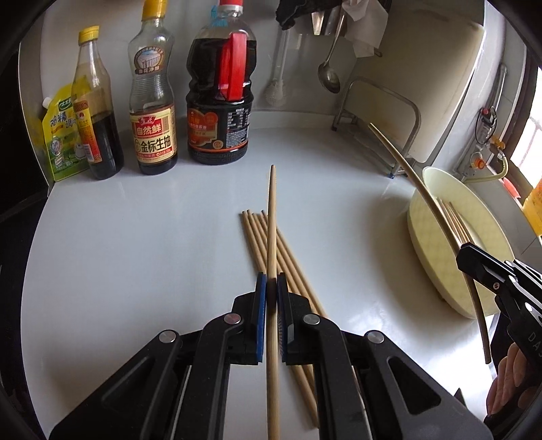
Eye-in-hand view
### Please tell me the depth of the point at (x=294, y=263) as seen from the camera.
8in

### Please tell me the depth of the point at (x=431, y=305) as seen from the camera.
8in

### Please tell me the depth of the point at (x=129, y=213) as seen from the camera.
9in

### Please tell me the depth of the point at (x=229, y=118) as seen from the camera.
10in

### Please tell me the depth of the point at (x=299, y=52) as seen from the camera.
12in

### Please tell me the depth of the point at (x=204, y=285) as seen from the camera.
7in

